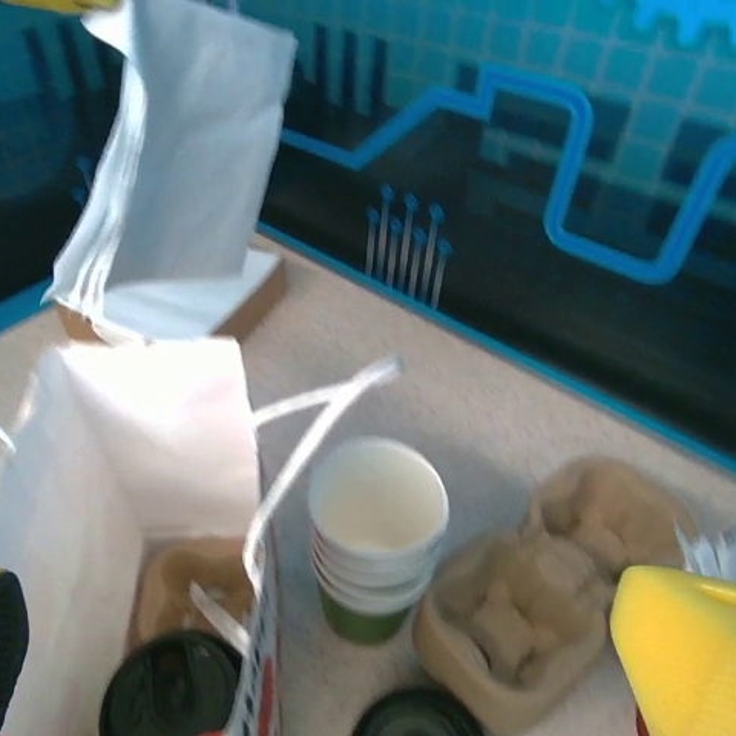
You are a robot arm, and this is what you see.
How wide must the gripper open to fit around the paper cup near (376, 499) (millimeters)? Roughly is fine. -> It's about 86 millimeters across.
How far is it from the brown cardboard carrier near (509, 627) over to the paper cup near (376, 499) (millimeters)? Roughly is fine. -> They're about 141 millimeters apart.
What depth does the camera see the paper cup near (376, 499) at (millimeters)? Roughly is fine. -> Roughly 396 millimeters.
